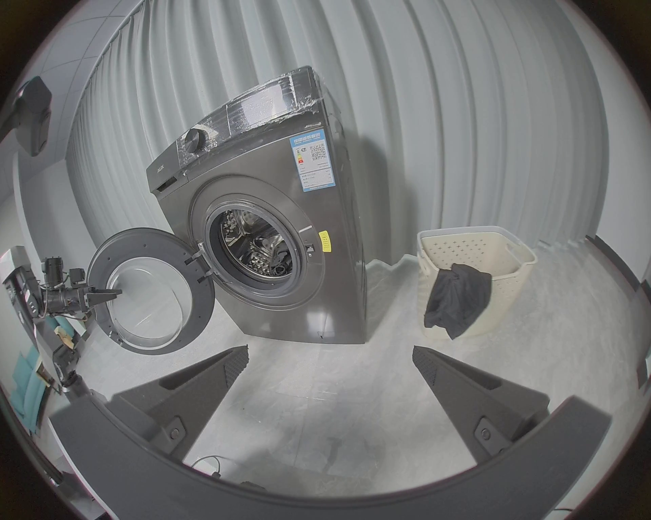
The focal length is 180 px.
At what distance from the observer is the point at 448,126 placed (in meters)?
0.588

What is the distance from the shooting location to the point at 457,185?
718mm

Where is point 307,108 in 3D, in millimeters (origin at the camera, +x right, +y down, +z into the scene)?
(-32, -260, 244)

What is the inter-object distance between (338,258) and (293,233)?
0.408 ft

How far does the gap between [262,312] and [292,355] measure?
0.762ft

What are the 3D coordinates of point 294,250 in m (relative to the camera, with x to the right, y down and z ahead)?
(-0.081, -0.023, 0.441)

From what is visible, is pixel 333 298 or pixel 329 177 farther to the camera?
pixel 333 298

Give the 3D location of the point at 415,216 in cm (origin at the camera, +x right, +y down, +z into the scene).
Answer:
(48.6, -23.4, 88.6)

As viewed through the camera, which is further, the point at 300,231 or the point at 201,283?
the point at 201,283

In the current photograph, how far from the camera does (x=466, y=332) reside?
20.85 inches

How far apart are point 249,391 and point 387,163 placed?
3.687 ft

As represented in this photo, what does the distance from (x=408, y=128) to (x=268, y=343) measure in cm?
120.5

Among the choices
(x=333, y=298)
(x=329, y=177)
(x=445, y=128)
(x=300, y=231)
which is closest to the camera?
(x=329, y=177)

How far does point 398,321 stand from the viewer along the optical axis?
70.8cm

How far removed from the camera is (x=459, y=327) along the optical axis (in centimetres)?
39.9

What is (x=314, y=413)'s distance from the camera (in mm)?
471

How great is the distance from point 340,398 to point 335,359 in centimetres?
15.6

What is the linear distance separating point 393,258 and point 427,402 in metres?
0.726

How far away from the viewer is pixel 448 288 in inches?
15.44

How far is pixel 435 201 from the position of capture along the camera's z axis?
2.517 ft

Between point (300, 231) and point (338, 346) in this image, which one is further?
point (338, 346)

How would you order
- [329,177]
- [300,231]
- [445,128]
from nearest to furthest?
[329,177]
[300,231]
[445,128]

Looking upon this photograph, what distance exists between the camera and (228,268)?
566 millimetres
